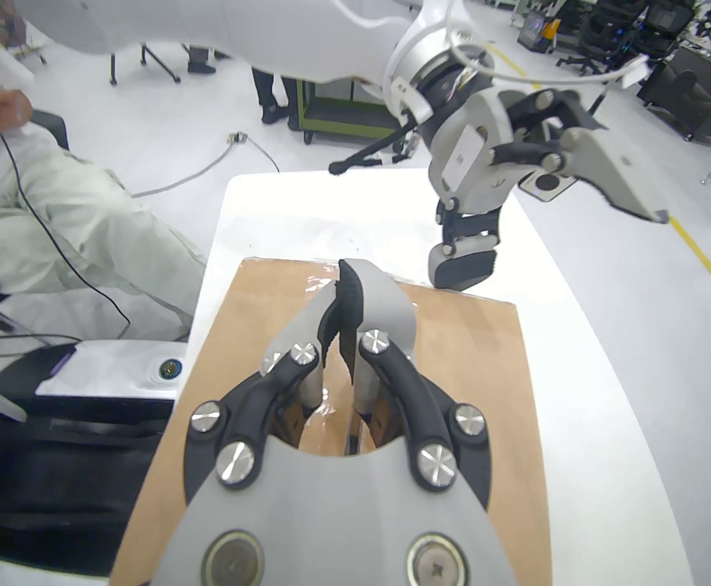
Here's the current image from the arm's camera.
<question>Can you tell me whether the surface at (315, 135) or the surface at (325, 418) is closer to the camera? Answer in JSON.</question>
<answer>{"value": "surface at (325, 418)"}</answer>
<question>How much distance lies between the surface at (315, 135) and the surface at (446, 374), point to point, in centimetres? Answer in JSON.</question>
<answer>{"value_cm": 179.5}</answer>
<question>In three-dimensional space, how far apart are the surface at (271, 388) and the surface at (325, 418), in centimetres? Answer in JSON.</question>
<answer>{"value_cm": 11.0}</answer>
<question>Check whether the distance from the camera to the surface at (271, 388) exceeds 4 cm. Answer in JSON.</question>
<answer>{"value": true}</answer>
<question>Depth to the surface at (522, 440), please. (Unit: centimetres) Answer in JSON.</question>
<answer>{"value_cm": 16.2}</answer>
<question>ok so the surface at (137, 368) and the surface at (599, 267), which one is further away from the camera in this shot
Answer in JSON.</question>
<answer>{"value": "surface at (599, 267)"}</answer>
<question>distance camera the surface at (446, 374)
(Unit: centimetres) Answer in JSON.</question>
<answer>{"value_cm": 18.3}</answer>
